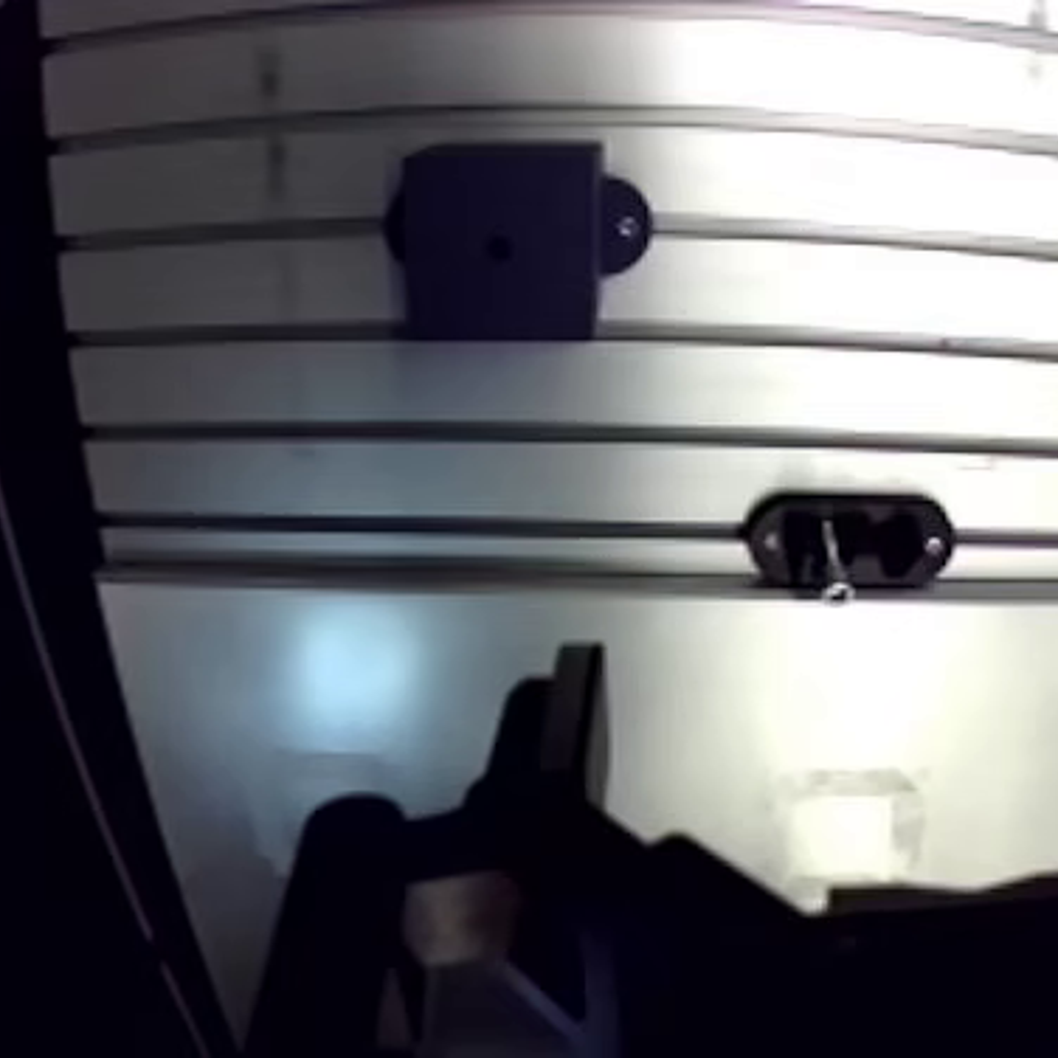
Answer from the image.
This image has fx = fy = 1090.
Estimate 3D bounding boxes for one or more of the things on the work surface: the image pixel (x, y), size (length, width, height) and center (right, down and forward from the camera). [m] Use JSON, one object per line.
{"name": "black oval connector", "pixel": [834, 547], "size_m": [0.103, 0.040, 0.032], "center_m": [0.155, 0.009, 0.500]}

